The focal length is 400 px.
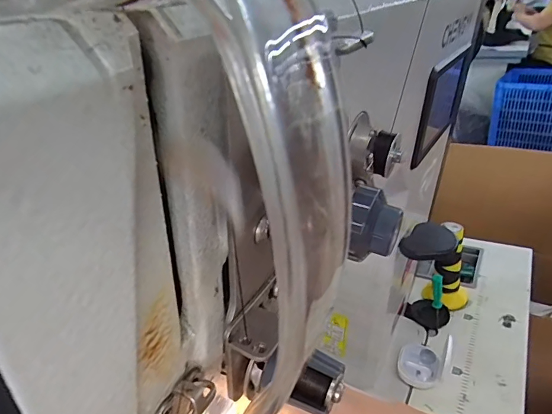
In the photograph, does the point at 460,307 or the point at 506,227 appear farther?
the point at 506,227

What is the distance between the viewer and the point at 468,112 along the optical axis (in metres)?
2.58

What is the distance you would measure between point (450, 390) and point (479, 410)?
33 mm

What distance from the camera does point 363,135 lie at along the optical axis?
18.4 centimetres

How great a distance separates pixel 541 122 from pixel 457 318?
2.22m

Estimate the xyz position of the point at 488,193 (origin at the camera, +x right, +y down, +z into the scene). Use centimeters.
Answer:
(69.4, -4.2, 131.5)

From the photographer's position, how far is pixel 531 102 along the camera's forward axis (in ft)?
7.39

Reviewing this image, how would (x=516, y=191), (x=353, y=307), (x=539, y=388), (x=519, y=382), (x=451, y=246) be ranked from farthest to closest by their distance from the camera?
(x=516, y=191) → (x=539, y=388) → (x=519, y=382) → (x=353, y=307) → (x=451, y=246)

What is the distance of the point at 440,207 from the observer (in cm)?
140.8

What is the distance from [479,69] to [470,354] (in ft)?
8.20

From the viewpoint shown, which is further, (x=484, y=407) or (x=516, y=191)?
(x=516, y=191)

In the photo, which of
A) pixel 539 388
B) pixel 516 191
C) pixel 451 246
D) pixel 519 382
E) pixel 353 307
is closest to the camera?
pixel 451 246

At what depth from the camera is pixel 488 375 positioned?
480mm

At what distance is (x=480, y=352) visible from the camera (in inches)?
19.93

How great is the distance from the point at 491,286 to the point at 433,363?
194 mm

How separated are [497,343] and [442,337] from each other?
0.07m

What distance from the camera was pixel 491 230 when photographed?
1.38 metres

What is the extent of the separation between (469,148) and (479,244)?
2.110 ft

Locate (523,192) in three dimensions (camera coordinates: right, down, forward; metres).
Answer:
(0.785, -0.045, 1.276)

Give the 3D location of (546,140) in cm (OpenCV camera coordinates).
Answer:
(156.5, -38.6, 232.0)

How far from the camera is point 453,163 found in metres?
1.28

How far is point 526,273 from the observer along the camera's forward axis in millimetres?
624

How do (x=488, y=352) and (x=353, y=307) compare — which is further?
(x=488, y=352)
